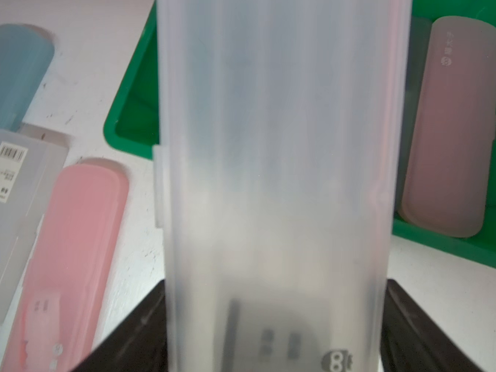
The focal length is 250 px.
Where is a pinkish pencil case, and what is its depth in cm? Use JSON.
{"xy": [51, 336], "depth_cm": 23.6}
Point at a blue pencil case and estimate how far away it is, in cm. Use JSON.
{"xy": [10, 88], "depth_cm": 28.9}
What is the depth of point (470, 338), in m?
0.237
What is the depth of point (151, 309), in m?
0.081
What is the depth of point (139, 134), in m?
0.239
